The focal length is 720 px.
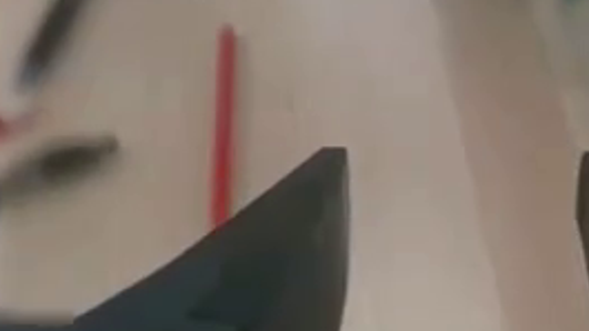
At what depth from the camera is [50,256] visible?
0.298 meters

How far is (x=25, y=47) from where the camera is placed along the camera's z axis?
13.75 inches

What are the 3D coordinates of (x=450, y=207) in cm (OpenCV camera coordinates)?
(6.5, 1.7, 29.7)

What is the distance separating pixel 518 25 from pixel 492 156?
77 millimetres

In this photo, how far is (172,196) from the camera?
30.7 cm

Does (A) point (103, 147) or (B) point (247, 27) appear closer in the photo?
(A) point (103, 147)

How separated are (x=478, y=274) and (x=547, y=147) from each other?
0.223 ft

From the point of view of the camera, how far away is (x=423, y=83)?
328mm

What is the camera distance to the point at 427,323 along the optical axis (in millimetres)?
275

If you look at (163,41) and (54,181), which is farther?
(163,41)

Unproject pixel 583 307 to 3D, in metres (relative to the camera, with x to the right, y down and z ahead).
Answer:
(0.111, 0.055, 0.273)

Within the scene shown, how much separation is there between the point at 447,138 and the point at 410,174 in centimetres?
2.5

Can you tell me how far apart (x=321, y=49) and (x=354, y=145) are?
0.179 feet

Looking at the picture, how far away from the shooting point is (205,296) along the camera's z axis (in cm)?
6.6

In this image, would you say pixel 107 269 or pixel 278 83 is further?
pixel 278 83

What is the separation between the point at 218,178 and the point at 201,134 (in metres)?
0.025

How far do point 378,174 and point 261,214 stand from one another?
226 mm

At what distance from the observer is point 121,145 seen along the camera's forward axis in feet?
1.053

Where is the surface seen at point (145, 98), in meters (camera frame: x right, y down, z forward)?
(-0.065, -0.030, 0.332)

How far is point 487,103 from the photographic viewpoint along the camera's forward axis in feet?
1.051

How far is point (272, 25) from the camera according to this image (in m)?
0.349
